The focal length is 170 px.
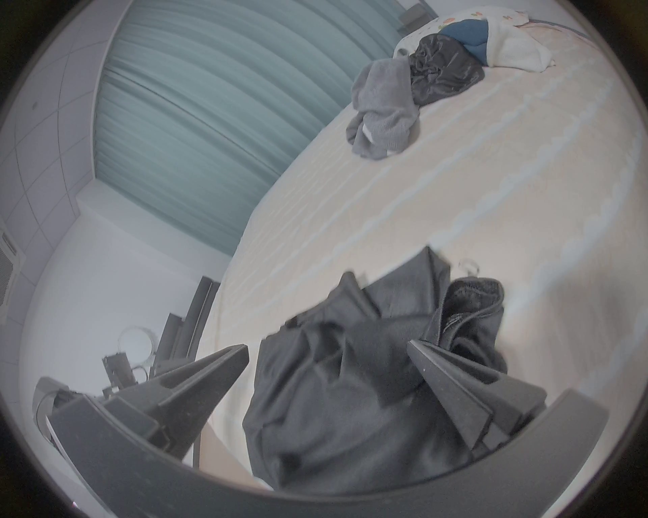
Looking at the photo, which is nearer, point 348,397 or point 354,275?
point 348,397

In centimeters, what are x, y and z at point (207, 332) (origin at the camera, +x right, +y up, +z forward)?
(-55.4, -34.7, 70.8)

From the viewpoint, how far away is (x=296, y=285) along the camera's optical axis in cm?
28.6

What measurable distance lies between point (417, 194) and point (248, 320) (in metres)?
0.416

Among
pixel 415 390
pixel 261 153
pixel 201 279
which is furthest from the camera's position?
pixel 201 279

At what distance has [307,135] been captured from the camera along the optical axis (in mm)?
1217

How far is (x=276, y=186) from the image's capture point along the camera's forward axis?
1150 millimetres

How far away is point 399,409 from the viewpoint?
8.4cm

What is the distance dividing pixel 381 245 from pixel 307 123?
1.424 metres

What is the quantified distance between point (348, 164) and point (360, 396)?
0.398m

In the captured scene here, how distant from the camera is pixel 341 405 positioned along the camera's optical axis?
111mm

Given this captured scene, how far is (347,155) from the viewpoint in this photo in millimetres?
390

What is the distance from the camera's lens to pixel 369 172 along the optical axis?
27.2cm

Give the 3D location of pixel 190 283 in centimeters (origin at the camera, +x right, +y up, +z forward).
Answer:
(-198.6, -35.9, 220.9)

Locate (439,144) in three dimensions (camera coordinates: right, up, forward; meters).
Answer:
(0.151, 0.150, 0.175)

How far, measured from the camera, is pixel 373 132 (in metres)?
0.231

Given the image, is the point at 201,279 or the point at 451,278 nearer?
the point at 451,278

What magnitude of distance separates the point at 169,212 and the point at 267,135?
1730 millimetres

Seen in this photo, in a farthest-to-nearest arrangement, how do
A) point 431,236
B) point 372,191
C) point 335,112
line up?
point 335,112, point 372,191, point 431,236

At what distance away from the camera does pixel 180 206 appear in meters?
1.751

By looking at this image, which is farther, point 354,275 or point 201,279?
point 201,279

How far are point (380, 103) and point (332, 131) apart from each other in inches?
23.76

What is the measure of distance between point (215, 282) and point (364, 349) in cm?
264.1
